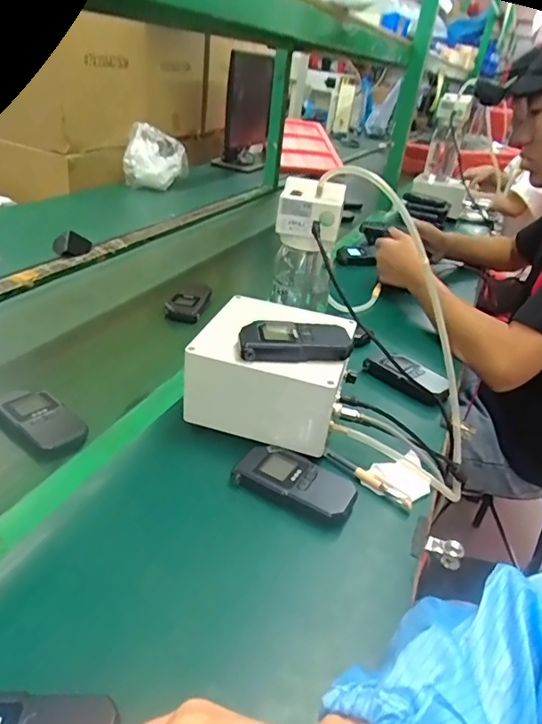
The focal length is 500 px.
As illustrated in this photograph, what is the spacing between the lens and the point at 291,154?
6.162ft

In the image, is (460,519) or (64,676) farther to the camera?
(460,519)

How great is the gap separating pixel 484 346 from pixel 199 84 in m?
1.353

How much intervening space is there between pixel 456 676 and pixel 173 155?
137.9 centimetres

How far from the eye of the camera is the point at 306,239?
2.103 feet

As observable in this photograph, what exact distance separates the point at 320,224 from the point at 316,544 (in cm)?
38.8

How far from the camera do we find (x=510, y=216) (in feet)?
5.687

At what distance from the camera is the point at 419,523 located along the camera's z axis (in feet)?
1.583

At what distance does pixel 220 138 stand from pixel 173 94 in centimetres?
26.8

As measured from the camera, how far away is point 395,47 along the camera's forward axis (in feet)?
3.930

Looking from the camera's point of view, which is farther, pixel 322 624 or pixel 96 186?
pixel 96 186

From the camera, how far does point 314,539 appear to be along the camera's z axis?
1.475ft

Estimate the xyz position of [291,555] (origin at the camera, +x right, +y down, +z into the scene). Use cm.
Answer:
(1.8, 16.8, 43.3)

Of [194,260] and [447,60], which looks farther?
[447,60]

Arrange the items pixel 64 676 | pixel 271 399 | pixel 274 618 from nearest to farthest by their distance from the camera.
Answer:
pixel 64 676 < pixel 274 618 < pixel 271 399

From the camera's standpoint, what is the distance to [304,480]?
0.483 m

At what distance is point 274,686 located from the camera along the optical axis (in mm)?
347

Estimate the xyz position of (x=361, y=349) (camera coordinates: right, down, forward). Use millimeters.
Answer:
(131, -19, 724)

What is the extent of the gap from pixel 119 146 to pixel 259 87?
1.576 feet

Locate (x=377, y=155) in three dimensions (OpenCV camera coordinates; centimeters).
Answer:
(56.6, -110.1, 265.0)

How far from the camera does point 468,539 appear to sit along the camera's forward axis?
1387 mm

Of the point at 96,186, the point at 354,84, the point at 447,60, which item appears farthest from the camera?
the point at 354,84

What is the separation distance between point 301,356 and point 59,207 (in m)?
0.997
